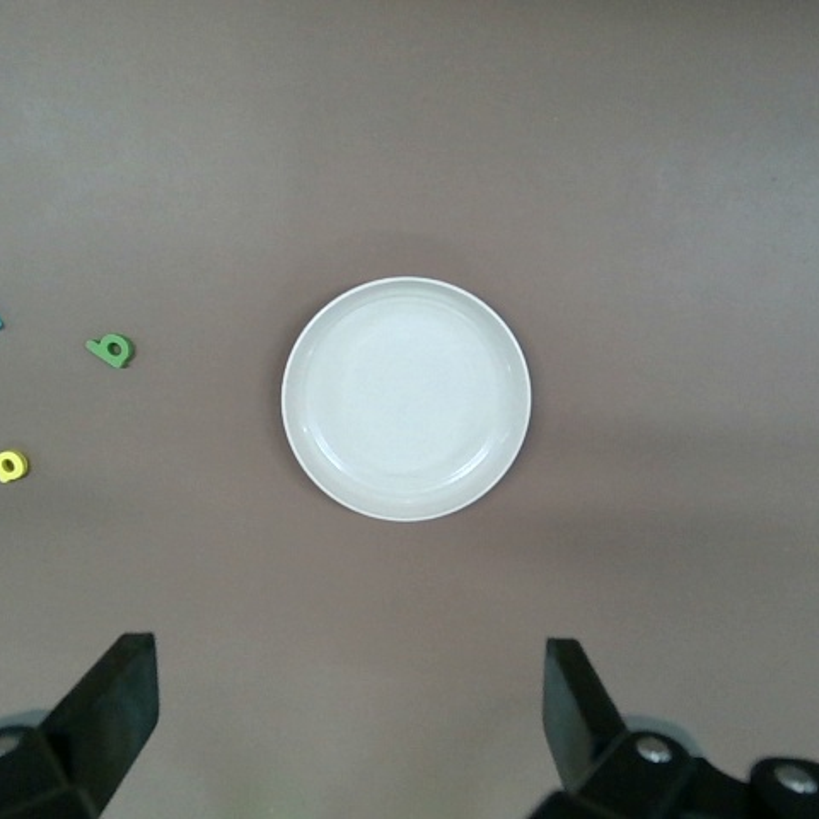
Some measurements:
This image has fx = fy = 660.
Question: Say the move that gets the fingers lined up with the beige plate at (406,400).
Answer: 2.0 centimeters to the right, then 2.5 centimeters up

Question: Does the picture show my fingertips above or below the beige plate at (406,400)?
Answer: below

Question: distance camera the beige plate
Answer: about 54.4 centimeters

